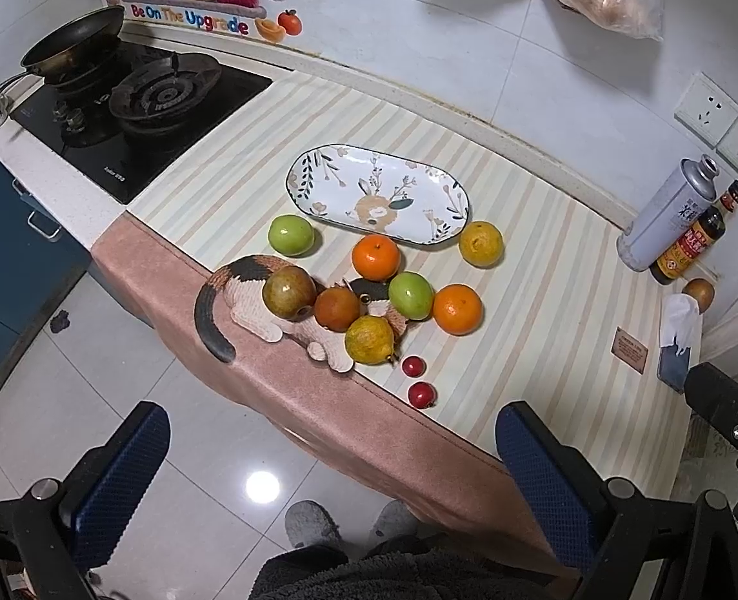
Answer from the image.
For this photo, is pixel (473, 410) or the oval patterned plate at (375, 194) closer to the camera?
Pixel (473, 410)

For this photo, is the gas stove at (148, 107) or the cat-shaped mat at (251, 301) closer to the camera?
The cat-shaped mat

For this photo, is pixel (77, 278) or pixel (658, 150) closer to the camera?
Pixel (658, 150)

For this photo, is pixel (582, 81) or pixel (106, 505) closer to the camera?
Pixel (106, 505)

For this photo, is pixel (413, 19) or pixel (73, 356) closer to the camera?
Pixel (413, 19)

What's the as-the-crow-flies distance from the cat-shaped mat at (251, 301) to the gas stove at (148, 107)?
50.5 centimetres

